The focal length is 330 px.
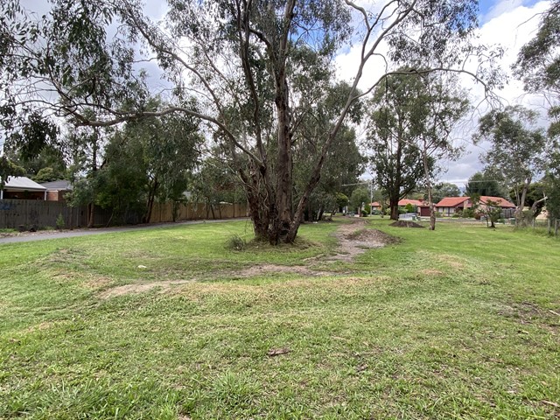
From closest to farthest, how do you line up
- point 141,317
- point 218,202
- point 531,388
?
point 531,388, point 141,317, point 218,202

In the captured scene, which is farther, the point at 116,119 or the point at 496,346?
the point at 116,119

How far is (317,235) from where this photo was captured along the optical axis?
1631 cm

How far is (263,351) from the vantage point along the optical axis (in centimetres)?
317

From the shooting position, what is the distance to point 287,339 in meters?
3.45

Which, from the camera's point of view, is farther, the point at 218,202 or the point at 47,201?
the point at 218,202

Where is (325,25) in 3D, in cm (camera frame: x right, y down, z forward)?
(149, -610, 1076)

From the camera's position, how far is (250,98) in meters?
10.6

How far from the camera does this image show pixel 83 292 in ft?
16.9

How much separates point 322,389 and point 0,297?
5.12 m

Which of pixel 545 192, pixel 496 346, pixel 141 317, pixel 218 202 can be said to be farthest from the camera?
pixel 218 202

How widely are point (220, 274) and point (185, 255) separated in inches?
117

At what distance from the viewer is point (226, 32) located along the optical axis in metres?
10.0

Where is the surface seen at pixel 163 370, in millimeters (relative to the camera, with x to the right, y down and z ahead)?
(-997, 1370, 2773)

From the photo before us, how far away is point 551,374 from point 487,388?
30.9 inches

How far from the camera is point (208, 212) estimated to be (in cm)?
3341

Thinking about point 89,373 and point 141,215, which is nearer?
point 89,373

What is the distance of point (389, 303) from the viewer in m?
4.89

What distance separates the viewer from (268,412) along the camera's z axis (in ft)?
7.34

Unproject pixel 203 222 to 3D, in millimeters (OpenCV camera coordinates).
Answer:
(-6371, 1056, 27047)

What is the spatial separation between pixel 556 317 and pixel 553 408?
273cm

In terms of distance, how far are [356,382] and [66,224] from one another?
67.0 feet

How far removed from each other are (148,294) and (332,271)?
13.3 ft
